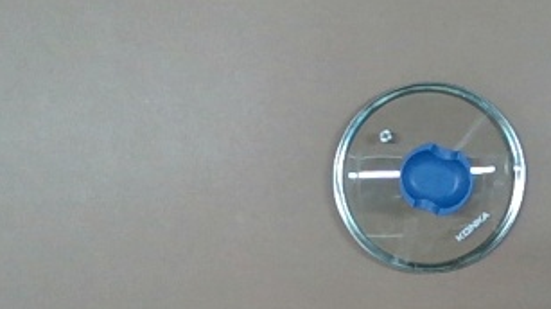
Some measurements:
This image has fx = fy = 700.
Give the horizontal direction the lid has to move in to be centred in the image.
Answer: left
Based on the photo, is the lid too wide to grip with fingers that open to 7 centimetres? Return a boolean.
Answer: true
